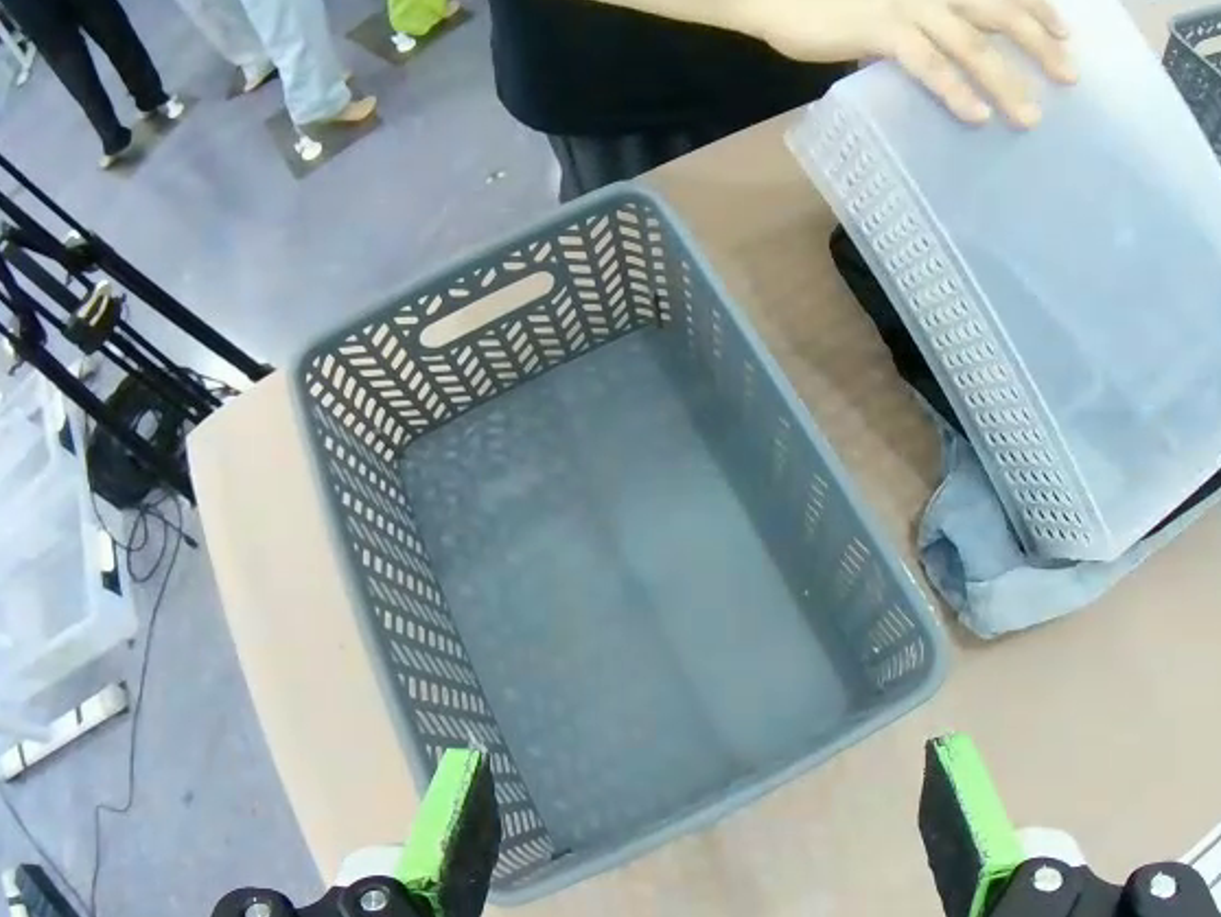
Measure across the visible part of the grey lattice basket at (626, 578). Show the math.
Real span: about 22.1 cm
Opposite edges: (374, 660), (808, 417)
Apparent span = sqrt((808 - 374)^2 + (660 - 417)^2) = 497 px
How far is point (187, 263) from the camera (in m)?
1.790
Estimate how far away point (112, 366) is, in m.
1.714
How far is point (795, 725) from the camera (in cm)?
41.8
